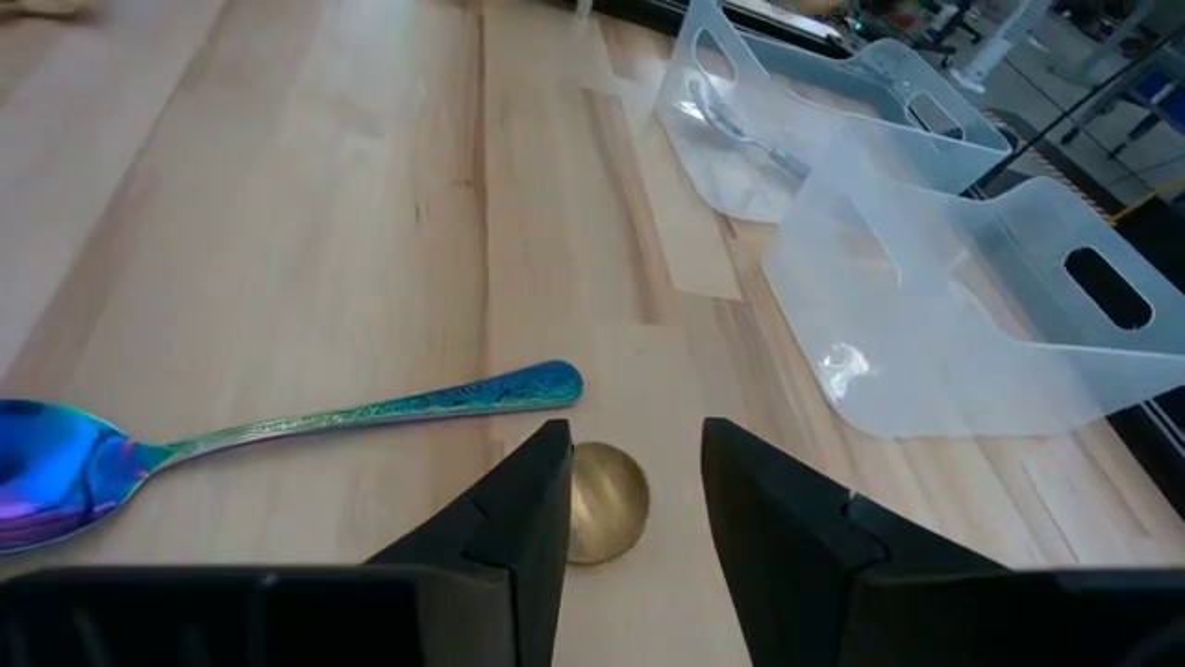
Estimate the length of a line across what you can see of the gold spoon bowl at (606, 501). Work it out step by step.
True span ≈ 3.6 cm
Opposite edges: (608, 561), (611, 446)
Span in pixels = √((611 - 608)² + (561 - 446)²) = 115 px
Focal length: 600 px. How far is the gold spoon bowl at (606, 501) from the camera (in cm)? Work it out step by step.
Distance = focal length × true span / span in pixels = 600 × 3.6 / 115 = 18.8 cm
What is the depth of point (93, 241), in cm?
20.5
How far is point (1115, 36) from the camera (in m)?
3.678
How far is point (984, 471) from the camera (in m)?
0.299
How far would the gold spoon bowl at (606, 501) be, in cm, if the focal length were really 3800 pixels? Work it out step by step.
Distance = focal length × true span / span in pixels = 3800 × 3.6 / 115 = 119.0 cm
